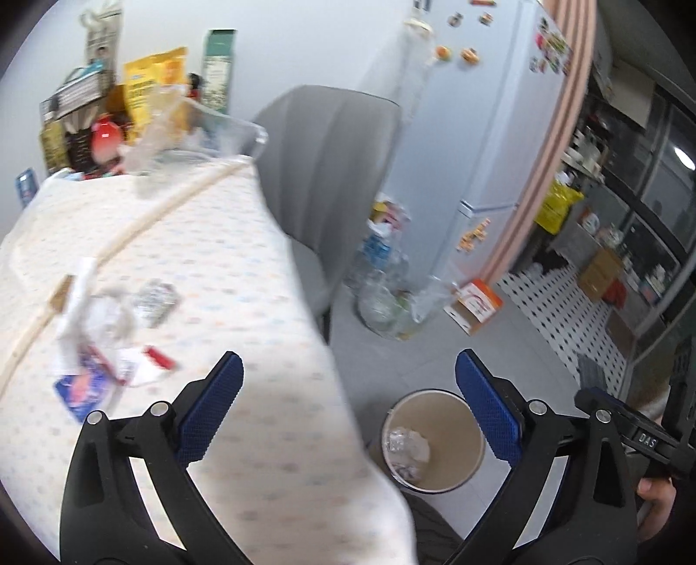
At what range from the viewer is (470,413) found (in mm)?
503

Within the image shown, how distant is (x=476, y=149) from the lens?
764 mm

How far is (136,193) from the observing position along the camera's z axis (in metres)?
0.35

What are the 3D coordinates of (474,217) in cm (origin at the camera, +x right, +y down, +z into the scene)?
(47.6, -23.1, 90.6)

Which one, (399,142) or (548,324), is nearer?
(399,142)

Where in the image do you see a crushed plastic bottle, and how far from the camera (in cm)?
(407, 443), 62.6 cm

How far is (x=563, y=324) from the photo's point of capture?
136.6 centimetres

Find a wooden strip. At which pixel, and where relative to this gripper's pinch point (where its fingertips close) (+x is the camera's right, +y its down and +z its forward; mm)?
(131,230), offset (-296, -100, 142)

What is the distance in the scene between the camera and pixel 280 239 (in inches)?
12.98

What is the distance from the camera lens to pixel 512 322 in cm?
131.1

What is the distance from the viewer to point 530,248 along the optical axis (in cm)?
147.9

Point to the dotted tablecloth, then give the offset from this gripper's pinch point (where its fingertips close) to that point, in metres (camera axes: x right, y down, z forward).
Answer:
(209, 244), offset (-0.169, -0.077, 0.164)

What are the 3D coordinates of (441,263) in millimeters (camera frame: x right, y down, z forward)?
(390, -63, 1070)

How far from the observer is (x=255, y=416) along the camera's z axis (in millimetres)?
171

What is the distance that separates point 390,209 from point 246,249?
98.4 cm

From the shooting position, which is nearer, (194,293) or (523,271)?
(194,293)

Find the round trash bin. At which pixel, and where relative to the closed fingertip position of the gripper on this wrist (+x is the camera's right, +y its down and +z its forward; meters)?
(435, 443), offset (0.243, 0.423, 0.478)

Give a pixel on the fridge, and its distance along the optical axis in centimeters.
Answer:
(479, 131), 72.6 centimeters

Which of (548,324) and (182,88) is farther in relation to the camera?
(548,324)

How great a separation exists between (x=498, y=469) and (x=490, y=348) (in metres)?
0.61

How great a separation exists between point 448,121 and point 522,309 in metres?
1.21

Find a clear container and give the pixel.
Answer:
(174,113)

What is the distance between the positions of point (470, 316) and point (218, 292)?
3.897 feet
